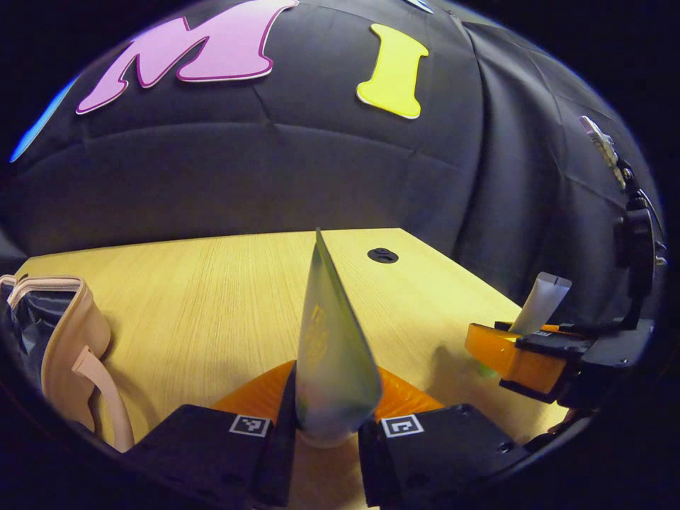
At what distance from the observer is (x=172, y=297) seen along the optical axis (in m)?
0.23

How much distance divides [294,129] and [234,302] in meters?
0.31

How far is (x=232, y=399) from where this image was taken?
76 mm

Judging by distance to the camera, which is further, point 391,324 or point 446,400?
point 391,324

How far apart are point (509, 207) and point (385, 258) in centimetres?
46.6

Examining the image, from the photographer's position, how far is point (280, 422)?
65mm

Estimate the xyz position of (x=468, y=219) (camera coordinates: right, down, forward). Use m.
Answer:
(0.420, -0.130, 0.648)

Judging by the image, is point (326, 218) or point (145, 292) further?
point (326, 218)

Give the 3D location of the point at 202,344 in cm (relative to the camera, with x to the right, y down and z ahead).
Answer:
(-13.8, 10.3, 18.3)

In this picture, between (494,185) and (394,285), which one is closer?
(394,285)

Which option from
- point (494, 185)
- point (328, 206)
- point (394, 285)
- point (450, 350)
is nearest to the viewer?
point (450, 350)

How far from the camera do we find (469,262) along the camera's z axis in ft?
2.24

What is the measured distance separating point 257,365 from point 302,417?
124 millimetres

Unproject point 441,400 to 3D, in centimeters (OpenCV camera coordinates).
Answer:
(9.6, 14.9, 15.1)

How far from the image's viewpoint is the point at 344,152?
371 mm

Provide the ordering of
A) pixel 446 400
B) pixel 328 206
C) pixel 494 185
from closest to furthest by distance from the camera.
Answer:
pixel 446 400 < pixel 328 206 < pixel 494 185

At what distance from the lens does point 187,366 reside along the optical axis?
15.5 cm

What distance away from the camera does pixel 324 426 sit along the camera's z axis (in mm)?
69

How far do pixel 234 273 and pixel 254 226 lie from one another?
139mm

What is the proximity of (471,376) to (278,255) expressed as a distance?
341mm

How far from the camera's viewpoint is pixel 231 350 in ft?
0.61

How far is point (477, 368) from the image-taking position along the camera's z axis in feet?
0.61

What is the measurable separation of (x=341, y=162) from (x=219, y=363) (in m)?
0.39
